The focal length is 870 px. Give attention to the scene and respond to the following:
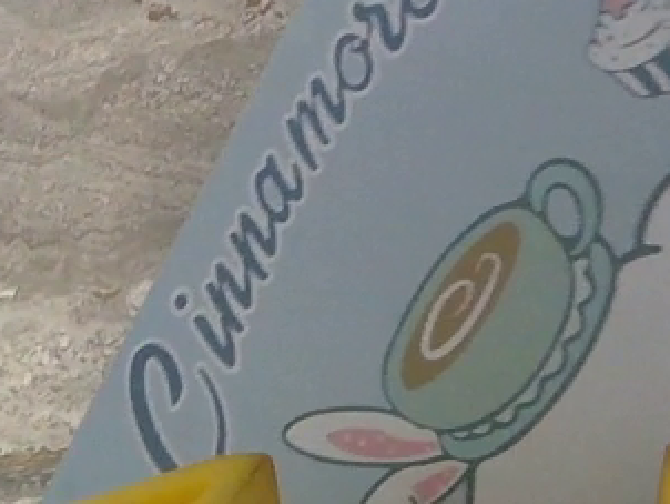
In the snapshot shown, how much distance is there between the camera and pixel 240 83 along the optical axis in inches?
9.27

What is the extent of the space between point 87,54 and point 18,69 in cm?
3.0

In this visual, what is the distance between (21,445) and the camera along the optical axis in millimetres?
256

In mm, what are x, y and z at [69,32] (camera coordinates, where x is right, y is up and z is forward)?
(-81, 68, 276)

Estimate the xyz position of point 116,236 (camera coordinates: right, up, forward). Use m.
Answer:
(-0.059, 0.005, 0.250)

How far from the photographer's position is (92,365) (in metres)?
0.246

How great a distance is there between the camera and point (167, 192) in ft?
0.796

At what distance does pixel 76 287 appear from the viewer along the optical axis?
25.5 cm

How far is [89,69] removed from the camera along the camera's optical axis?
0.268 metres

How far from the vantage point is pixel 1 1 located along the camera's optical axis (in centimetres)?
29.7

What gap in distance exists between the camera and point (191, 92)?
24.4 centimetres

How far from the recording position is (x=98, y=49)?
267mm

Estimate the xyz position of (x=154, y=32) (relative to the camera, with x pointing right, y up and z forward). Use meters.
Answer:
(-0.052, 0.064, 0.256)
